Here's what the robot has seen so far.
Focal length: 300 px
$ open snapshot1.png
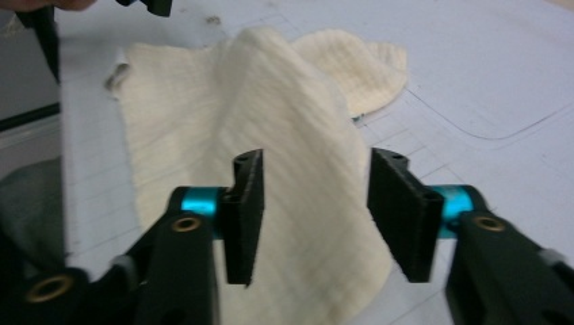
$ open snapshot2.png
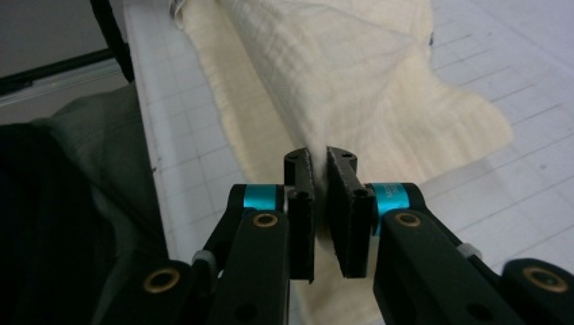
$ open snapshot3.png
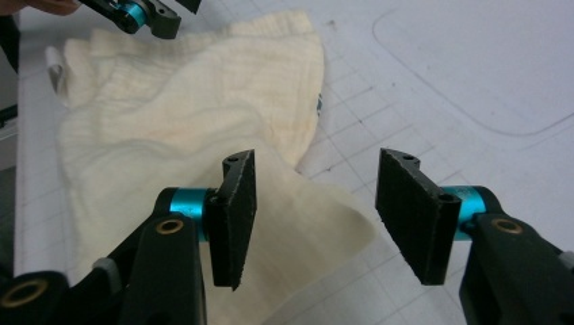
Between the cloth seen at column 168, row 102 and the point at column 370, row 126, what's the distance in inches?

5.3 inches

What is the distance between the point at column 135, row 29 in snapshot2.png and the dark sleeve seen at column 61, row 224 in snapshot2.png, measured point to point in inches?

6.7 inches

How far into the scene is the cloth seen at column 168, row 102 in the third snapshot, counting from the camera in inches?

7.8 inches

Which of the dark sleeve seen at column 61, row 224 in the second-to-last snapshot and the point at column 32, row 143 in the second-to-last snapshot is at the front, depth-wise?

The dark sleeve seen at column 61, row 224 in the second-to-last snapshot

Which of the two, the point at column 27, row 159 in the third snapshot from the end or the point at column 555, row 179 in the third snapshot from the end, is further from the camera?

The point at column 27, row 159 in the third snapshot from the end

